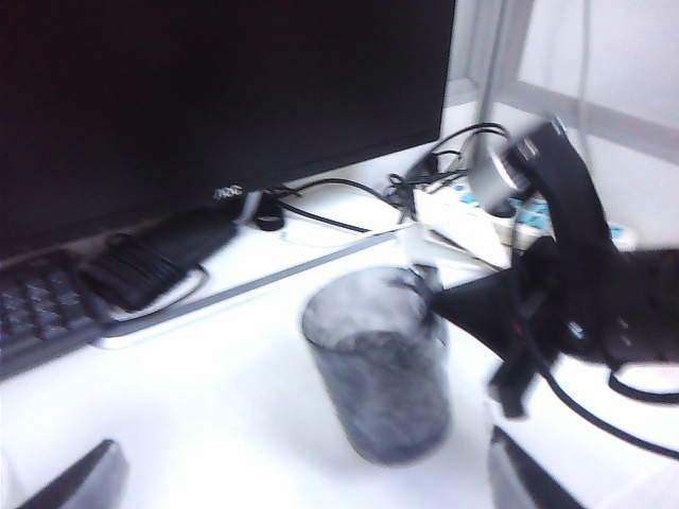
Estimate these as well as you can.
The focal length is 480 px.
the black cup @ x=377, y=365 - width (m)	0.07
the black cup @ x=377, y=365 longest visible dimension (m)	0.13
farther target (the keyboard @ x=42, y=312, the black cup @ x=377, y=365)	keyboard
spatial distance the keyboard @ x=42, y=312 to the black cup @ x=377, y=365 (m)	0.31
